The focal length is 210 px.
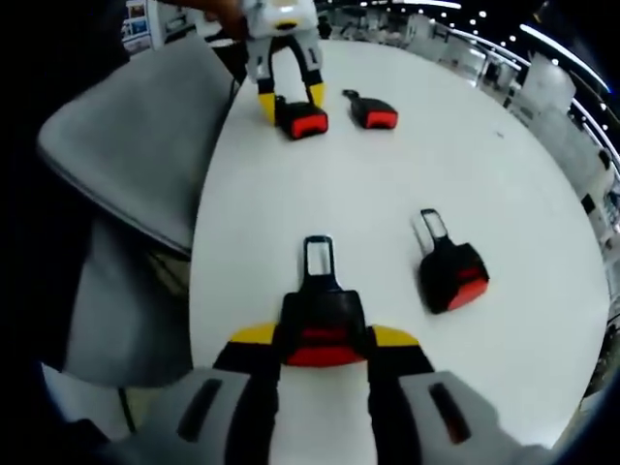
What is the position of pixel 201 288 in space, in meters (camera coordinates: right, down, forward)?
(-0.091, 0.041, 0.138)

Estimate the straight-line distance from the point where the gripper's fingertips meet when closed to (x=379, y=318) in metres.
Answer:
0.040

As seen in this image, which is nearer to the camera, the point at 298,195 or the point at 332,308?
the point at 332,308

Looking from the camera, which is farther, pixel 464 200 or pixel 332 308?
pixel 464 200

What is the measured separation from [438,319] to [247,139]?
0.931 feet

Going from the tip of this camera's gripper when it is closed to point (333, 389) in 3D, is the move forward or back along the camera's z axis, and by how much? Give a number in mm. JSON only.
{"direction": "back", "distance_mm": 20}

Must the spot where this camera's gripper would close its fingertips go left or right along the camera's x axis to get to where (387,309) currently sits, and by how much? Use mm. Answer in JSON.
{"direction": "right", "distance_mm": 46}

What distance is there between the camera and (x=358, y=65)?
480mm

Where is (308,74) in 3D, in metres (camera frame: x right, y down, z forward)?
(-0.011, -0.209, 0.203)

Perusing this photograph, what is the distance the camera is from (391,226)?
6.61 inches

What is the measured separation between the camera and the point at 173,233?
152 mm

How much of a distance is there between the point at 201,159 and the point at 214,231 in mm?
135

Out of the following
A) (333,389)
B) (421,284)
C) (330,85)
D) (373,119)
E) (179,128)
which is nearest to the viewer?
(333,389)

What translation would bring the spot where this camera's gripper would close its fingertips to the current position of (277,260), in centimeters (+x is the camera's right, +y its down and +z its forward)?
(-3.4, -4.4, 2.6)

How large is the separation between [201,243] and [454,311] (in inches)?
8.67

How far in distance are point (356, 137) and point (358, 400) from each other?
27.0 centimetres

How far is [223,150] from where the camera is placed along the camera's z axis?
0.222 metres

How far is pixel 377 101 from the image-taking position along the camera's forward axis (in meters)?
0.245

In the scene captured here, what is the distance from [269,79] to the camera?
197 millimetres

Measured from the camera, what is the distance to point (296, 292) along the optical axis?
12.9 centimetres

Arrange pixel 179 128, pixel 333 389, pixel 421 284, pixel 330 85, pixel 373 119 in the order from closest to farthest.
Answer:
pixel 333 389, pixel 421 284, pixel 179 128, pixel 373 119, pixel 330 85

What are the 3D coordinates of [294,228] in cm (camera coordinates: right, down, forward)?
(-1.9, -0.7, 16.6)

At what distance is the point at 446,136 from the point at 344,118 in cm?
17.3

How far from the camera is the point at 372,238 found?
0.530 ft

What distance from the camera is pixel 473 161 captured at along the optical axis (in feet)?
0.753

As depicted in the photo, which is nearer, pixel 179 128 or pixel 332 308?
pixel 332 308

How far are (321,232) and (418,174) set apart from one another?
0.438 ft
